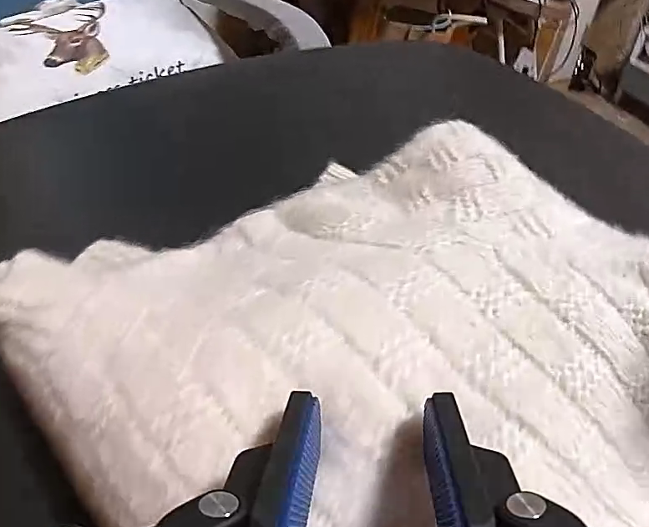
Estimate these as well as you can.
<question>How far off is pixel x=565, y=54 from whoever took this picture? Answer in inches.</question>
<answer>77.0 inches</answer>
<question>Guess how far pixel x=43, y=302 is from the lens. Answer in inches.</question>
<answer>6.5 inches</answer>
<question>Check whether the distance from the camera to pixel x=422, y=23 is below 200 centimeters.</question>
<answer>Yes</answer>
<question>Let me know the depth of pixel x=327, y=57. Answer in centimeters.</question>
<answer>55.7 centimeters</answer>
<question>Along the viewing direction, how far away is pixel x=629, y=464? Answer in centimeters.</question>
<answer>11.8 centimeters</answer>
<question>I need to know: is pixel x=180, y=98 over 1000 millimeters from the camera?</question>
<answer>No</answer>
